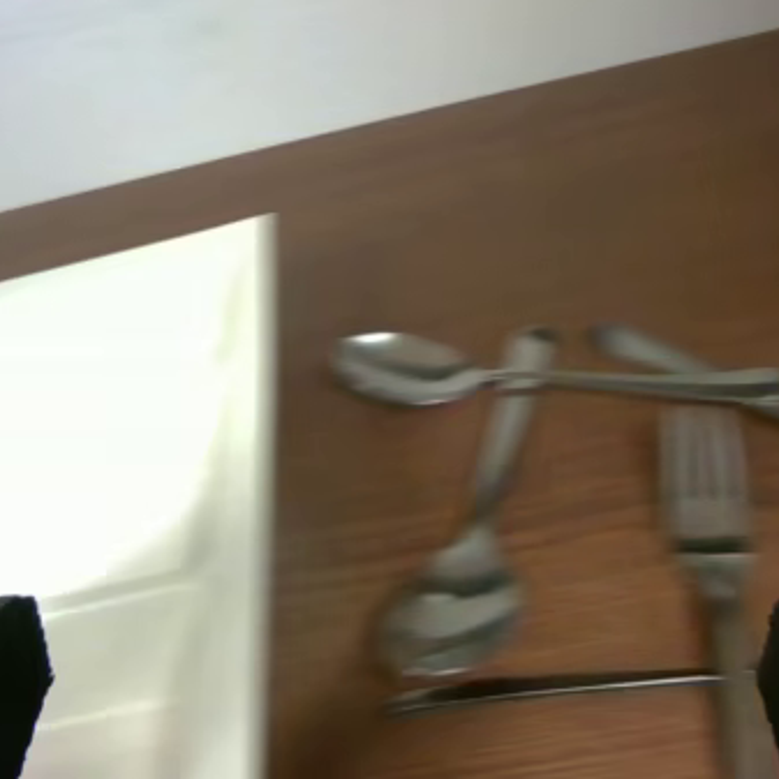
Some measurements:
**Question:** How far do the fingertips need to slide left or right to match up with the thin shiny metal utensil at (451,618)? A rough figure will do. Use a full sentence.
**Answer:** The lateral move that lines the hand up with the thin shiny metal utensil at (451,618) is 19 mm to the right.

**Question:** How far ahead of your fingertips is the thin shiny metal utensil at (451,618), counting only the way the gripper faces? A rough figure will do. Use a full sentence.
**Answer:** The thin shiny metal utensil at (451,618) lies ahead of the gripper tips, along the gripper axis, by 127 mm.

